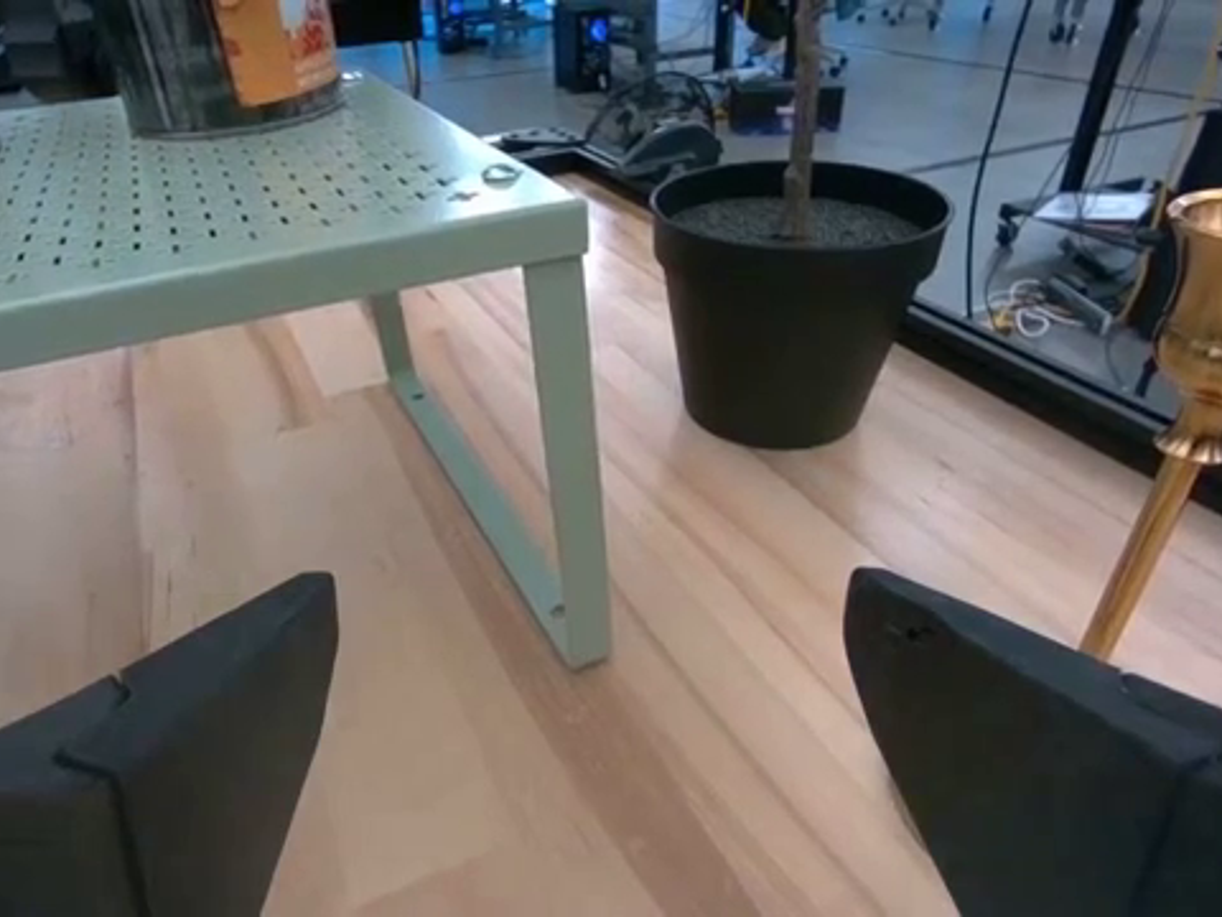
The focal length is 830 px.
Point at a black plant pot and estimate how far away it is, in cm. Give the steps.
Location: (787, 309)
Edges: (670, 305), (907, 305)
Size in pixels = 907 - 670 = 237 px
Physical size ≈ 9.2 cm
Depth = focal length * physical size / size in pixels = 830 * 9.2 / 237 = 32.2 cm
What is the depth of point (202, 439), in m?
0.403
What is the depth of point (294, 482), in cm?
36.6
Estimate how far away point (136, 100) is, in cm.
25.6
